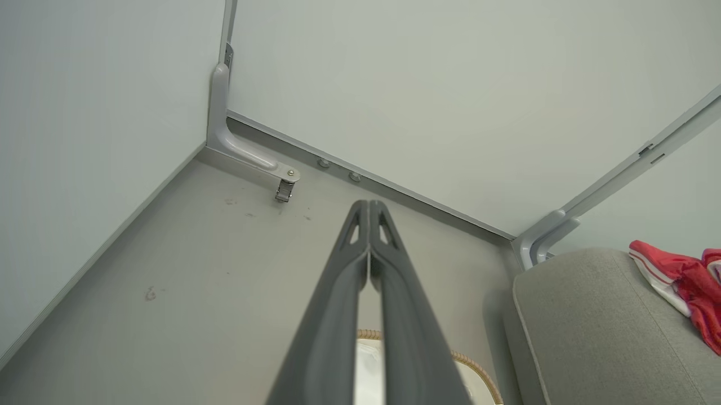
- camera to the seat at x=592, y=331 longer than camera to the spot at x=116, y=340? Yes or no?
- Yes.
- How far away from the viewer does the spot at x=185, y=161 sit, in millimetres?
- About 518 millimetres.
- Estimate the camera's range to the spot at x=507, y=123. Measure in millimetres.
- About 629 millimetres.
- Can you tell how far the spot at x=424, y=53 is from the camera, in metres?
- About 0.548 metres.
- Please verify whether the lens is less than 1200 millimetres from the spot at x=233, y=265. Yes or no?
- Yes.
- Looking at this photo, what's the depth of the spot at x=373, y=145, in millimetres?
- About 703 millimetres.
